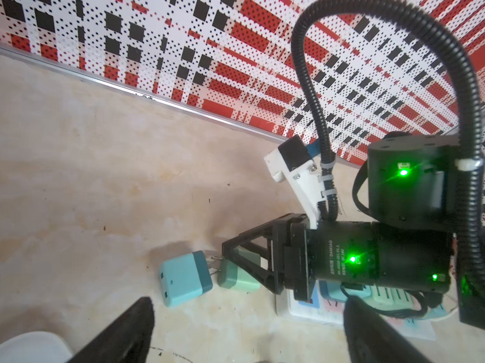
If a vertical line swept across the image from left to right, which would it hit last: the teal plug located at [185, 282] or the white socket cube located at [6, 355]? the teal plug
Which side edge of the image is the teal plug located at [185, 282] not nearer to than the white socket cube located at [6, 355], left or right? left
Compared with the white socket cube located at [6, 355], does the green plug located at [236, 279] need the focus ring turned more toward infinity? yes
